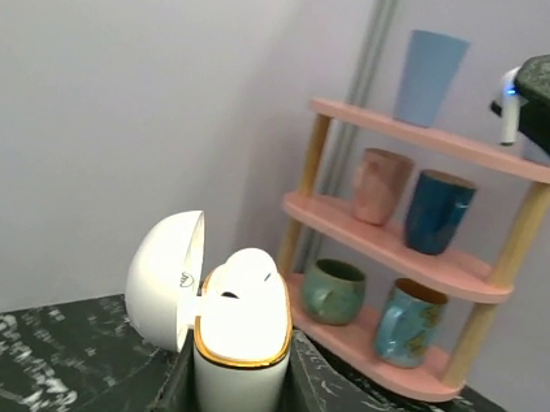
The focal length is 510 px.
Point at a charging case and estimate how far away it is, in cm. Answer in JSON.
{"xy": [241, 328], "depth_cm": 11.4}
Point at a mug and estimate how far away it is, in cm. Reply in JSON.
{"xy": [415, 308], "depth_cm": 72.0}
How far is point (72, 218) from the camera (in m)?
0.718
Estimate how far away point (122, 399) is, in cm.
9.2
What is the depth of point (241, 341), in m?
0.112
